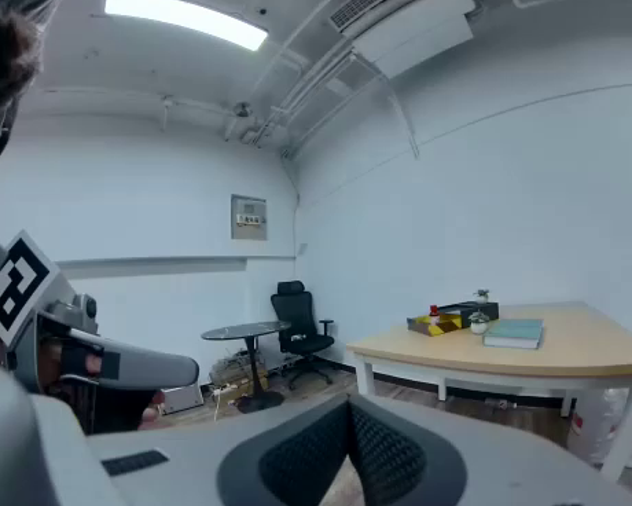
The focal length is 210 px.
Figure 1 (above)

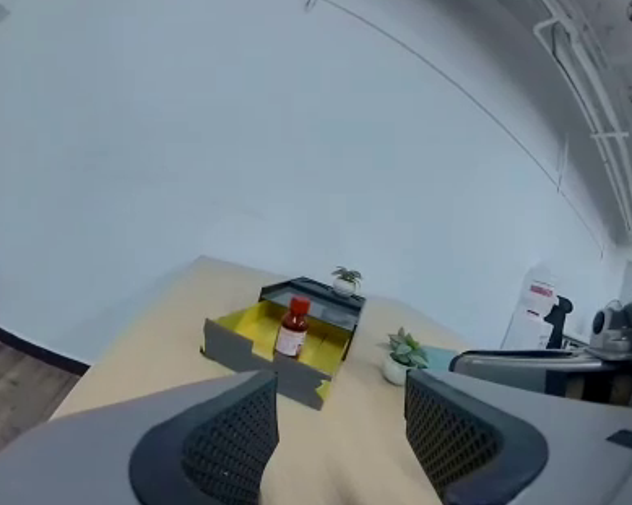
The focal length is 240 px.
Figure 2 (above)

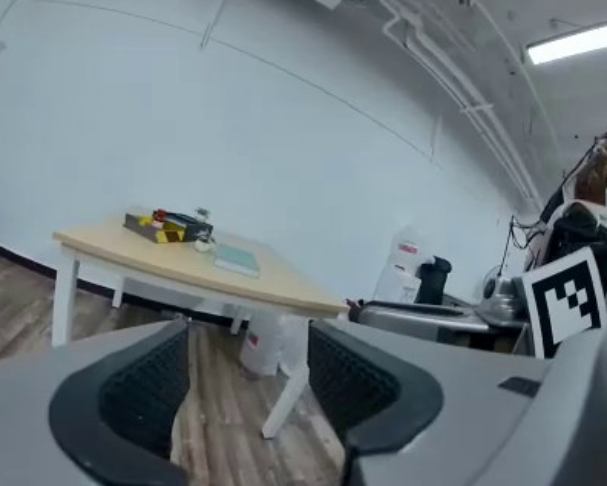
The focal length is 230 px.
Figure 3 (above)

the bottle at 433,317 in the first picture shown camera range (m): 0.79
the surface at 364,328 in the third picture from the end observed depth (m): 2.01
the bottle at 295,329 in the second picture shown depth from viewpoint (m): 0.38
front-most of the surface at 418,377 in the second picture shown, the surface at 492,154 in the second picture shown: surface at 418,377 in the second picture shown
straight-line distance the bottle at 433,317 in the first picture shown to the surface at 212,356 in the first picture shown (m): 2.32
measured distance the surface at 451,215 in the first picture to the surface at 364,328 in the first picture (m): 1.36
